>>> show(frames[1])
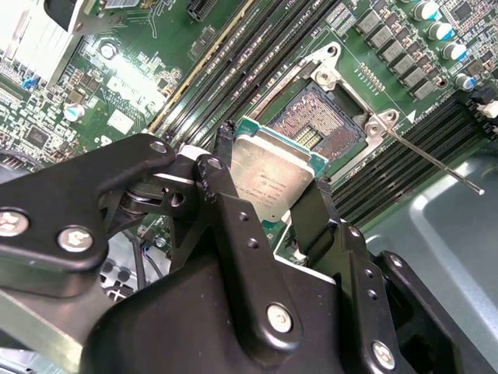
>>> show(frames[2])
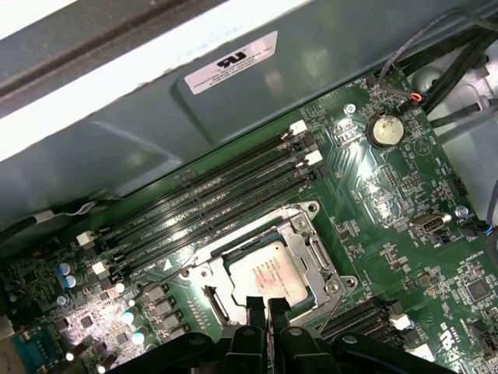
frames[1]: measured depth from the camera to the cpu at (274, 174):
146 mm.
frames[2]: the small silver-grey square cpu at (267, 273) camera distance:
195 mm.
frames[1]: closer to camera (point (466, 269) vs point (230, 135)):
Point (230, 135).
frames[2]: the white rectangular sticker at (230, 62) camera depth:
91 mm.
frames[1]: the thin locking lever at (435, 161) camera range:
150 mm.
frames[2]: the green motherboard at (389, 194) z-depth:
203 mm.
